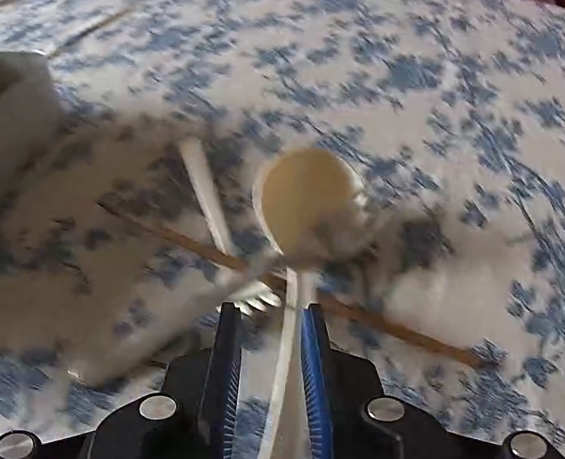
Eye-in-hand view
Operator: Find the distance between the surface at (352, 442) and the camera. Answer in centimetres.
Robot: about 7.4cm
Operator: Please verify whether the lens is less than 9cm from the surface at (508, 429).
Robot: no
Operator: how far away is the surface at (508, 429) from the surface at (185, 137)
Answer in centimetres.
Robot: about 25.4cm
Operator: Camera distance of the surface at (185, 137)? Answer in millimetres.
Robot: about 300mm
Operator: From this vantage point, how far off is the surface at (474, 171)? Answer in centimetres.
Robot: about 26.8cm
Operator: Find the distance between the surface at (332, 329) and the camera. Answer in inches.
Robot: about 7.9in
